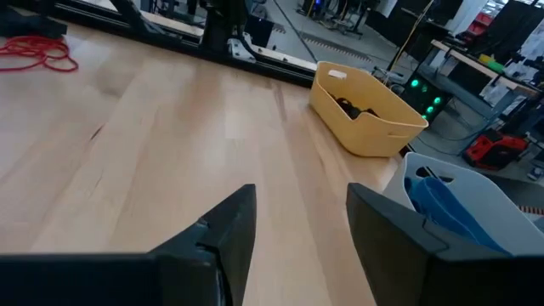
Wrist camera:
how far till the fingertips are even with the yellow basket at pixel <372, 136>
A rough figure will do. 31cm
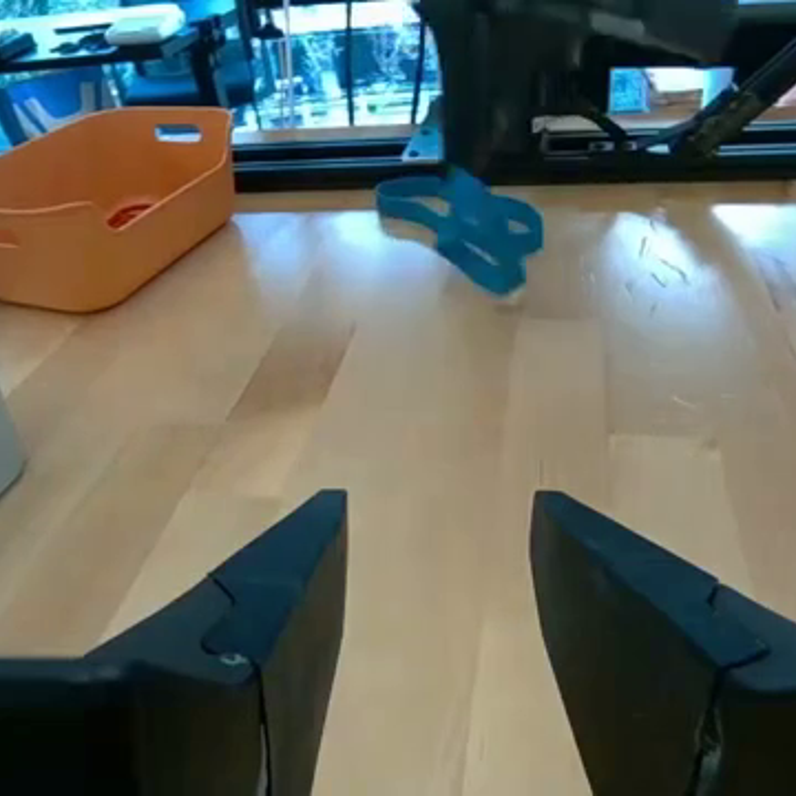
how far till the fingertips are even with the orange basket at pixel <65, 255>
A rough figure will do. 35cm
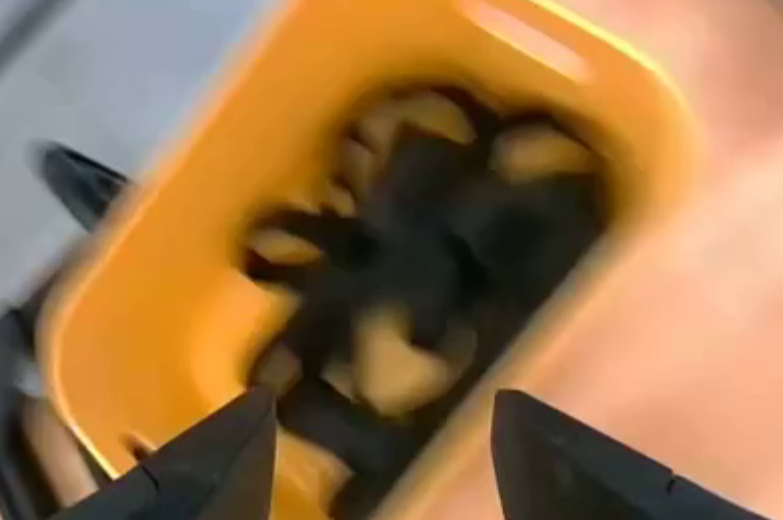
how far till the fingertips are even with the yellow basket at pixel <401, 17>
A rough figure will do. 16cm
